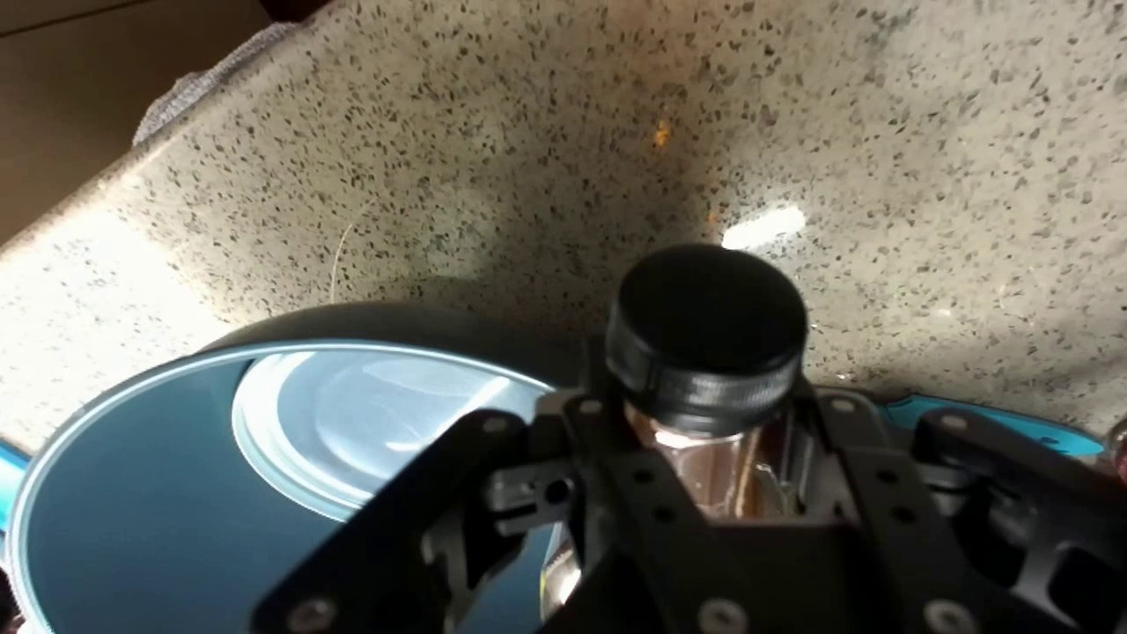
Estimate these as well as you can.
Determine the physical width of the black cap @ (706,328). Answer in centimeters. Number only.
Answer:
3.8
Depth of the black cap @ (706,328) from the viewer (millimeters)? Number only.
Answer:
128
